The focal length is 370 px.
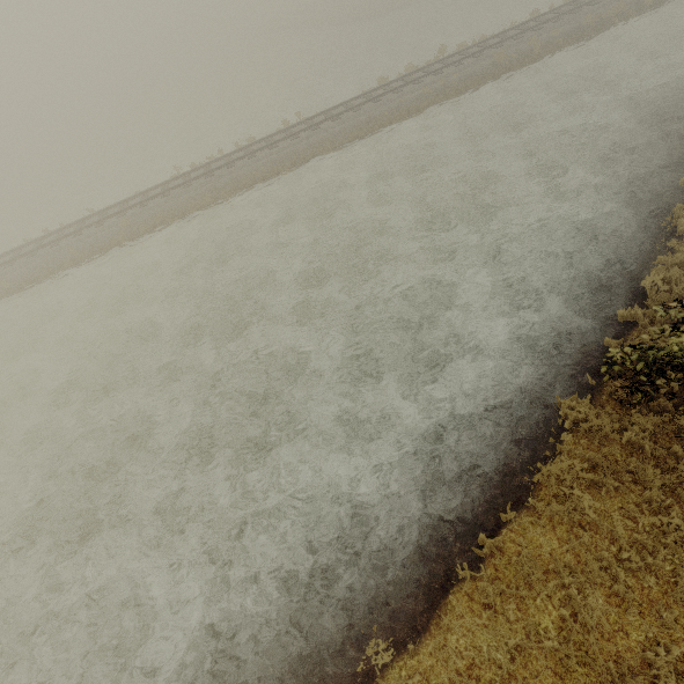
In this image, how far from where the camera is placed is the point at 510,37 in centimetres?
2321

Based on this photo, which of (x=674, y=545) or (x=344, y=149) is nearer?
(x=674, y=545)

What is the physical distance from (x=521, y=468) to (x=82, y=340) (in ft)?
58.2

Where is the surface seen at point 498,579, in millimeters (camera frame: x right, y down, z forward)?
(2757, 4174, 6541)

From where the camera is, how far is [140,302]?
56.2 ft

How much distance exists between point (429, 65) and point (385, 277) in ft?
64.9

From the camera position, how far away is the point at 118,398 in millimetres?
13117

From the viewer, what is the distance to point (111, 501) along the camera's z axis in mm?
10354

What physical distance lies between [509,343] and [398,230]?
7.07m

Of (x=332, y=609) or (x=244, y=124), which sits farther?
(x=244, y=124)

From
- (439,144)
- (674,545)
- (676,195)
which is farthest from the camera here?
(439,144)

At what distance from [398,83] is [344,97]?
5857 millimetres

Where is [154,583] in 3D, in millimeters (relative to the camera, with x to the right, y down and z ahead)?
(-4249, 5483, 8521)

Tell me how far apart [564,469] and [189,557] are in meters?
8.27

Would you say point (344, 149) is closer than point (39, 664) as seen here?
No

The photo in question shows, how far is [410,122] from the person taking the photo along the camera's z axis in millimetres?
21493

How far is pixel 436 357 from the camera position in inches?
403

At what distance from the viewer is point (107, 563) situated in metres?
9.21

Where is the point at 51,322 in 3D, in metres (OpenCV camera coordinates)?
(-14.45, -0.99, 18.60)

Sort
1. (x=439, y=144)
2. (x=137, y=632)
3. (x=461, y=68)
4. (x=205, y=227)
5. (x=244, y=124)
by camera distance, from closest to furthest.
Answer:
(x=137, y=632) < (x=439, y=144) < (x=205, y=227) < (x=461, y=68) < (x=244, y=124)

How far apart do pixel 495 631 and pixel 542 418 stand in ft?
13.8

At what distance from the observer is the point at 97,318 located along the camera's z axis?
17357mm
